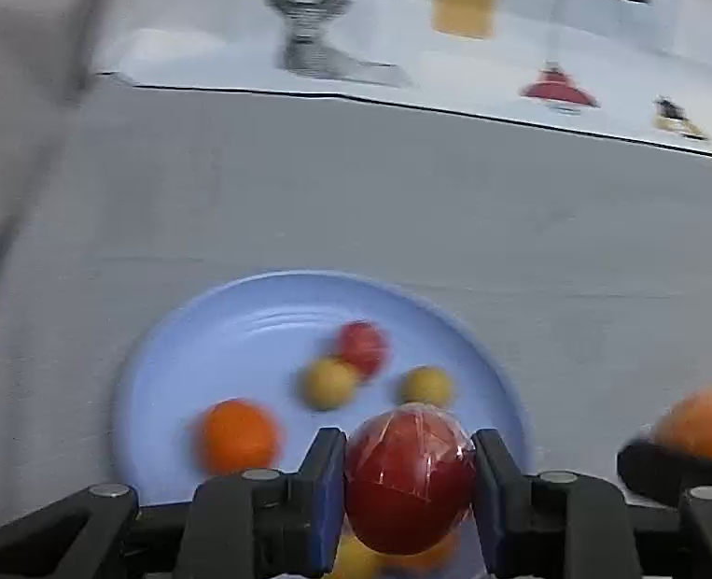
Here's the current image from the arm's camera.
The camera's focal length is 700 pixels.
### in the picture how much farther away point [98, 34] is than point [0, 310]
about 17.8 cm

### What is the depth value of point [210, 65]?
about 58.1 cm

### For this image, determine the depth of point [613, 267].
about 47.9 cm

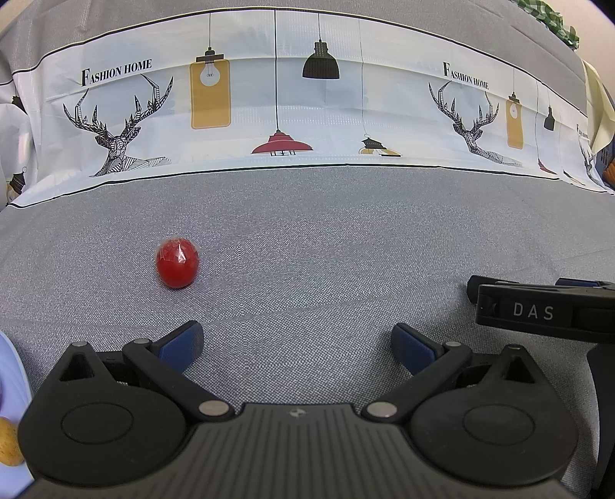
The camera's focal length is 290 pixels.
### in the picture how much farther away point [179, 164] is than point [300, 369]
about 19.7 cm

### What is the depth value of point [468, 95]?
about 41.6 cm

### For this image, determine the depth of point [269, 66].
about 35.4 cm

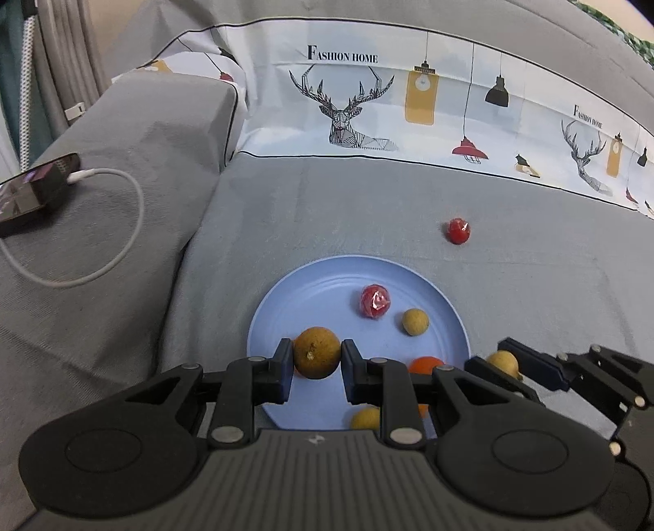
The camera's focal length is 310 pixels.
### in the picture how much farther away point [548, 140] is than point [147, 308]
about 29.0 cm

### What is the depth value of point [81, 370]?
about 13.3 cm

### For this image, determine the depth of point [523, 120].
about 48.6 cm

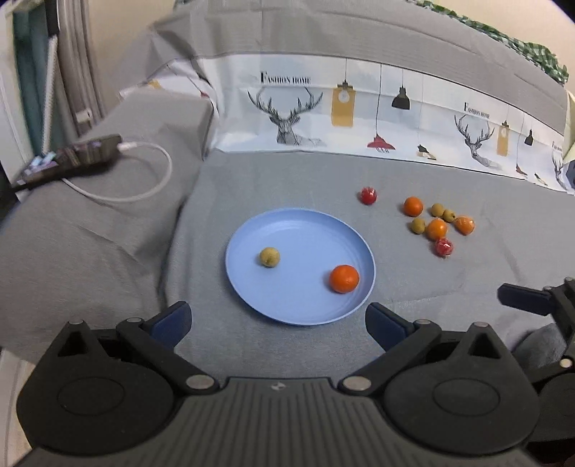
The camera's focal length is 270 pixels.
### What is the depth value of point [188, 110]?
about 41.9 cm

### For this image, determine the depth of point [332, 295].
about 33.3 cm

